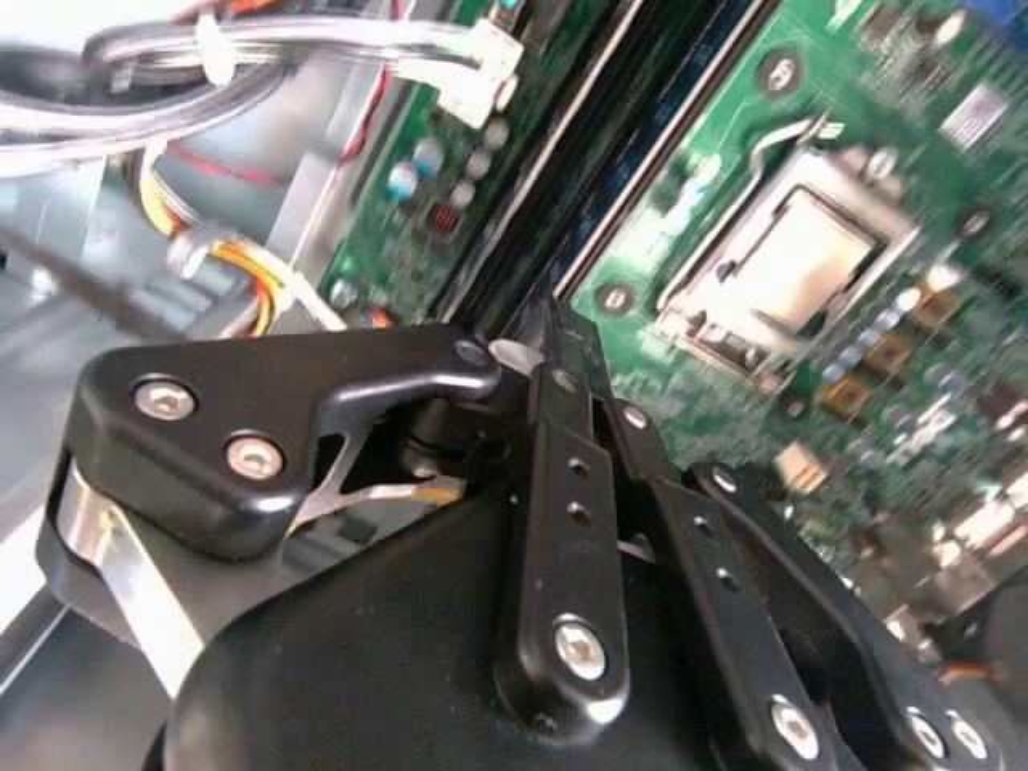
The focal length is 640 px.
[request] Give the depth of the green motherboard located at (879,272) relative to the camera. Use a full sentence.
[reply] The range from the camera to the green motherboard located at (879,272) is 7 inches.
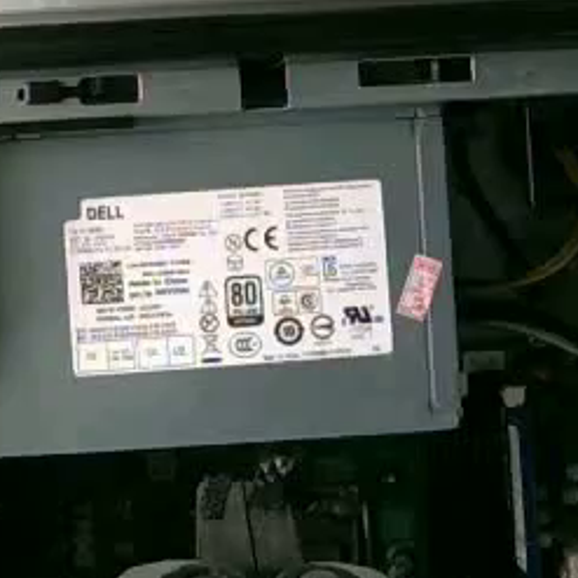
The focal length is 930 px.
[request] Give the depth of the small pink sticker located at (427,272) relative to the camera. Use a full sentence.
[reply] The range from the camera to the small pink sticker located at (427,272) is 9 inches.
